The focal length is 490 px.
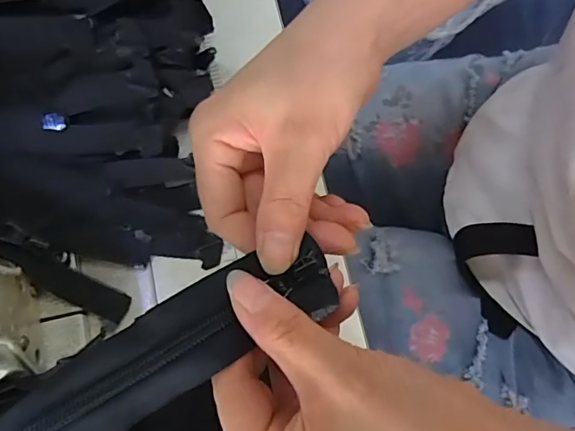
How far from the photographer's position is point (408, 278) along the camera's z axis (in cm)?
39.0

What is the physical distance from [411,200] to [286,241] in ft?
1.026

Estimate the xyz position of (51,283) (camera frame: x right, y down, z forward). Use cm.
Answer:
(-13.0, 3.8, 28.2)

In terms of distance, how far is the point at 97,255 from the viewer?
0.298 m

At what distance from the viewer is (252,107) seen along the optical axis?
0.673 ft

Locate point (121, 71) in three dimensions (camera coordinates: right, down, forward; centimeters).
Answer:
(-9.1, -8.1, 28.0)

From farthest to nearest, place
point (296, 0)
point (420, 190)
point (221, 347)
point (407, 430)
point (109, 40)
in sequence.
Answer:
point (296, 0) > point (420, 190) > point (109, 40) > point (221, 347) > point (407, 430)

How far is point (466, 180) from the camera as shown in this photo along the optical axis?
40.4cm

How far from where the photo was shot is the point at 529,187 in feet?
1.155

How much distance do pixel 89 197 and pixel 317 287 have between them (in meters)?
0.163

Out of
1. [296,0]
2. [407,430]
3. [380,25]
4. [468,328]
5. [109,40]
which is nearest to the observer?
[407,430]

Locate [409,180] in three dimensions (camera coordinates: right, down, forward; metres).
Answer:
(0.124, -0.035, 0.483)

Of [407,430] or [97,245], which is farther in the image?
[97,245]

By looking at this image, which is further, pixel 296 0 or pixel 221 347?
pixel 296 0

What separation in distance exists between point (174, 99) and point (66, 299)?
0.426 ft

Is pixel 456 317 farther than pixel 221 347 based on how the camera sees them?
Yes

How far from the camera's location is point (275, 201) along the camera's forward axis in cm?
20.2

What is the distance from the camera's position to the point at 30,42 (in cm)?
27.5

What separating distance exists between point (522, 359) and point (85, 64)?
1.191 feet

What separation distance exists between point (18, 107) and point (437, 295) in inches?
12.47

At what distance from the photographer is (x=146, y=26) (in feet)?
0.892

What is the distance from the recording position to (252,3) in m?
0.347

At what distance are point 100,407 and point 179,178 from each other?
0.151 meters
